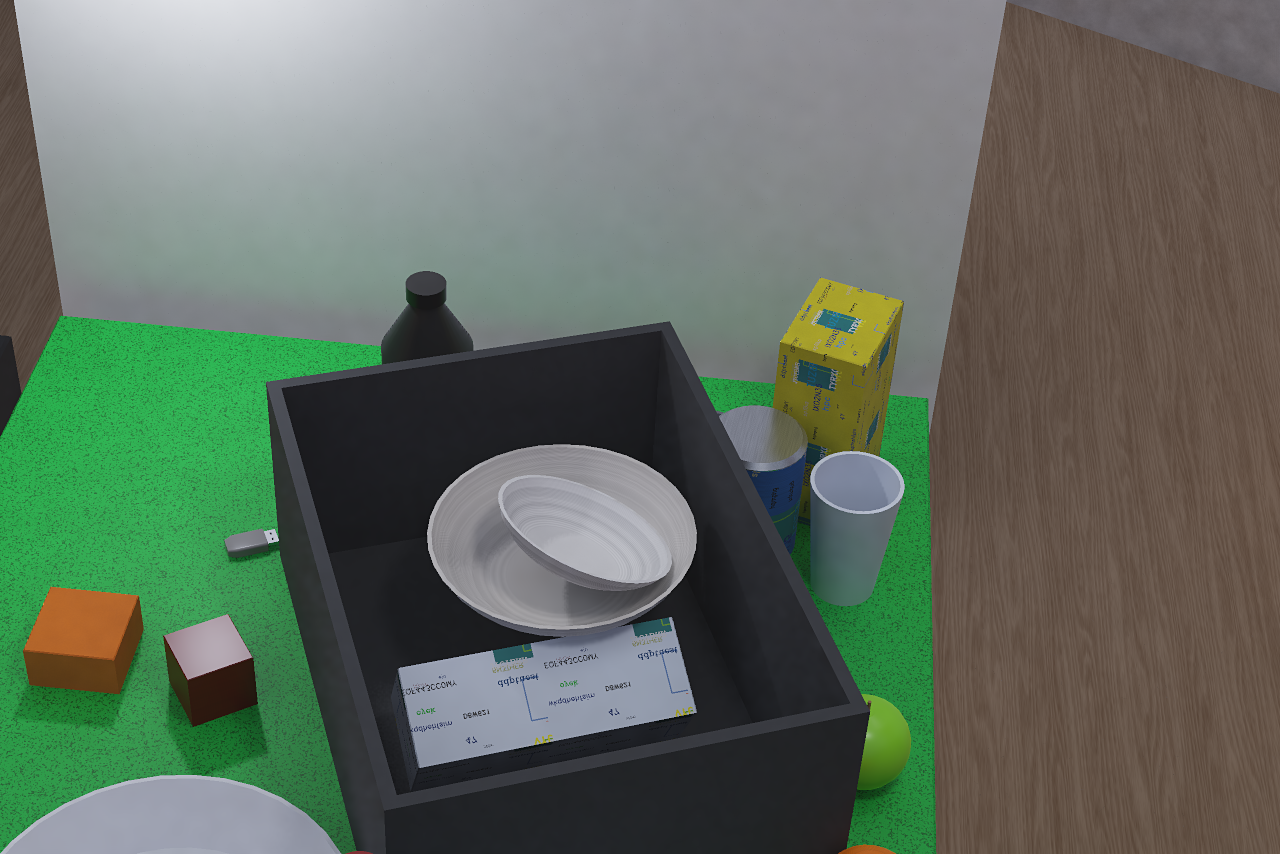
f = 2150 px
**Question:** How far is the box at 83,640 from where the picture was taken, in m?
**Answer:** 1.50 m.

**Question:** Hey, which is nearer the camera, the plug at 250,542 or the spot at 106,840?
**Answer:** The spot at 106,840.

**Question:** Next: depth of the spot at 1081,310 minus depth of the spot at 748,171. (Unit: m)
**Answer:** 1.74 m.

